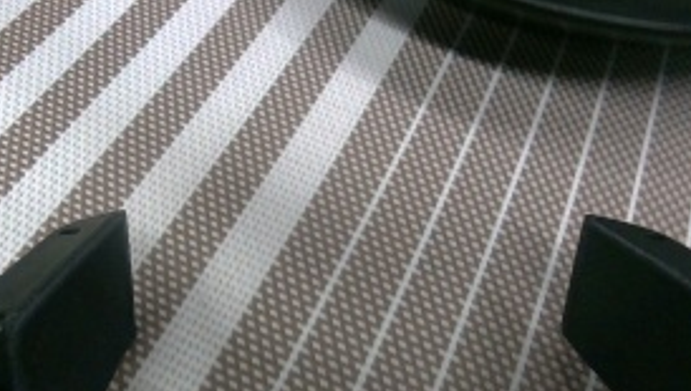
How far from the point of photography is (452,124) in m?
0.134

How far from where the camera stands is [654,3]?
0.145 meters

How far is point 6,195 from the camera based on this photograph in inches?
4.25

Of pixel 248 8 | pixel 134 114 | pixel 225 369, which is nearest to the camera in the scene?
pixel 225 369

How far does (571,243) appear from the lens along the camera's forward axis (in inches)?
4.74

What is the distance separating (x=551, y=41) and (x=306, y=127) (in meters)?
0.073

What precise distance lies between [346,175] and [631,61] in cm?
8.6

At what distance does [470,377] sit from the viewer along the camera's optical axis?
0.102 metres

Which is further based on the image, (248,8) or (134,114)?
(248,8)

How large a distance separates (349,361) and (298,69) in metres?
0.073

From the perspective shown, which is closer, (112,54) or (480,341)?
(480,341)

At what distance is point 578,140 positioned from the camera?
0.447ft

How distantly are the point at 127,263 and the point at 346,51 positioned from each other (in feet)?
0.271

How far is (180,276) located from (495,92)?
0.089m

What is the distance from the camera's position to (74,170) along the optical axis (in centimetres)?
11.3

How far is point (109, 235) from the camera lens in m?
0.078

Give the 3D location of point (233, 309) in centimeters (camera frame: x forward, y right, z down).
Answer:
(10.2, -2.2, 2.2)

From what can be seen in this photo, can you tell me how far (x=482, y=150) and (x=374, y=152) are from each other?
0.025m

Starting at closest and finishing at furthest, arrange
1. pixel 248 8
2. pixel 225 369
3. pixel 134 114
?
pixel 225 369
pixel 134 114
pixel 248 8

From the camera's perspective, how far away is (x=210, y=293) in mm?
103

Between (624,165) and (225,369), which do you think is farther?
(624,165)

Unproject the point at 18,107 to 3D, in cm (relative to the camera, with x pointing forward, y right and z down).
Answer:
(12.0, -7.5, -2.0)

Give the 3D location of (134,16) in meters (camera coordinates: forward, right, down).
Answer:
(0.139, -0.055, -0.046)
